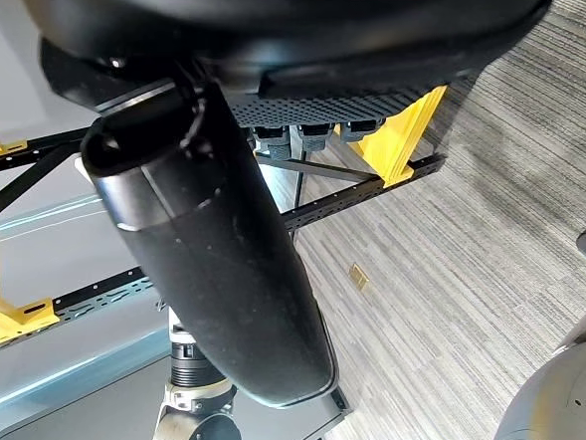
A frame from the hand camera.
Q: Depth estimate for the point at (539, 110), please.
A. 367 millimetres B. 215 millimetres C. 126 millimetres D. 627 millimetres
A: D.
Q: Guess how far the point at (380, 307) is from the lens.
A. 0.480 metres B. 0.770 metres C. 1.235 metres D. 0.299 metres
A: C.
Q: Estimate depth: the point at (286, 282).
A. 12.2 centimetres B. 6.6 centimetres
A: B.
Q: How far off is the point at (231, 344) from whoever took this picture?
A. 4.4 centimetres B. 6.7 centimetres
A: B.
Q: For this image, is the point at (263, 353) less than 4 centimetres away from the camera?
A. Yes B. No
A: B.
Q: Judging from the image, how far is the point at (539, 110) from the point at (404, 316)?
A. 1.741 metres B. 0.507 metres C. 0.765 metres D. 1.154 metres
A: C.
